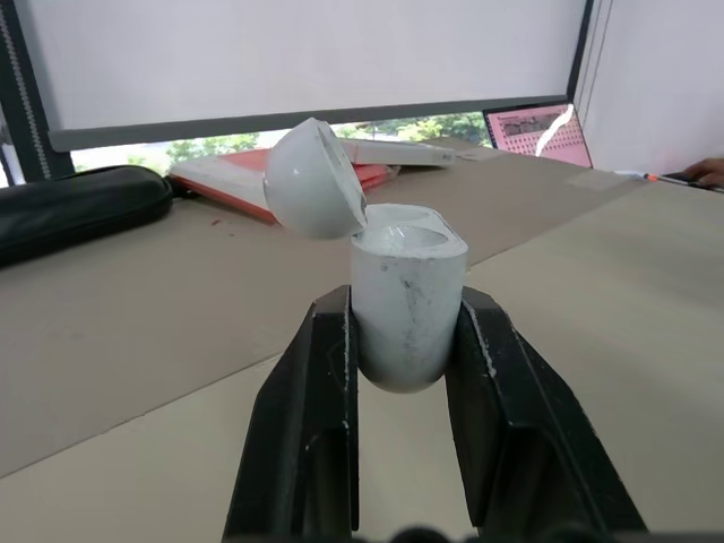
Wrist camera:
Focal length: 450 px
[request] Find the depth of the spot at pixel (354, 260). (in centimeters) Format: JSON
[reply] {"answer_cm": 8.0}
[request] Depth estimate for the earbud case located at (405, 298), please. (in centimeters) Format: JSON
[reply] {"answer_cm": 7.4}
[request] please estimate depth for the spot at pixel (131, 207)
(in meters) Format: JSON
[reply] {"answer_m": 0.409}
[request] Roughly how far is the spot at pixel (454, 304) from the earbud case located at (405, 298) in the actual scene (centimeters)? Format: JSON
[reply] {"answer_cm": 1.0}
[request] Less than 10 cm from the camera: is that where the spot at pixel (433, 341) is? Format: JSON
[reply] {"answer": true}
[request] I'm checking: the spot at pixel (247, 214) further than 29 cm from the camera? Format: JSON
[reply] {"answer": true}
